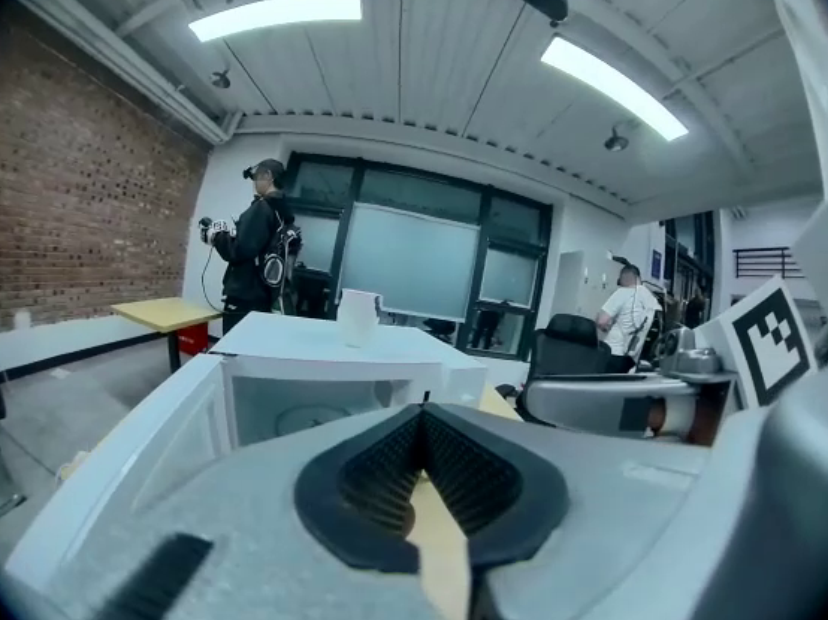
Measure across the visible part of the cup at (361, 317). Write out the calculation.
True size ≈ 7.2 cm
Edges: (337, 317), (378, 317)
Size in the image = 378 - 337 = 41 px
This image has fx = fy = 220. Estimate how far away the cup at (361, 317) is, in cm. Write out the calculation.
Distance = focal length · true size / size in the image = 220 · 7.2 / 41 = 38.6 cm
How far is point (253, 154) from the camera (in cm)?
204.0
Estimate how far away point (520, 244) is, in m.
2.644
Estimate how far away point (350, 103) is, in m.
1.816
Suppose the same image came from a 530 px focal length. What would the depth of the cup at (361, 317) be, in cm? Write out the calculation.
Distance = focal length · true size / size in the image = 530 · 7.2 / 41 = 93.1 cm
